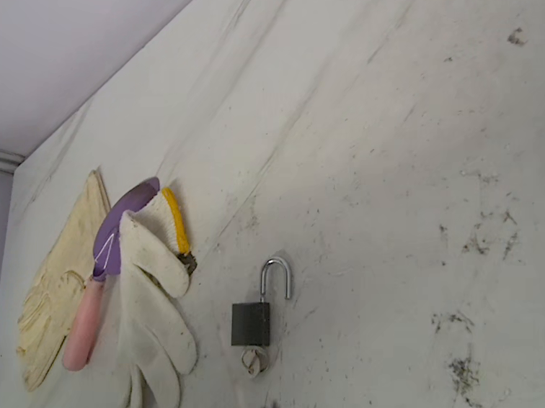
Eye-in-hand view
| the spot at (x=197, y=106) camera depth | 47.3cm. |
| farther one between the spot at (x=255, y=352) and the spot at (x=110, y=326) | The spot at (x=110, y=326). |
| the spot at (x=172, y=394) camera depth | 41.1cm. |
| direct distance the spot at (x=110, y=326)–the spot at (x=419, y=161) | 36.7cm. |
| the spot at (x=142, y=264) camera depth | 44.9cm. |
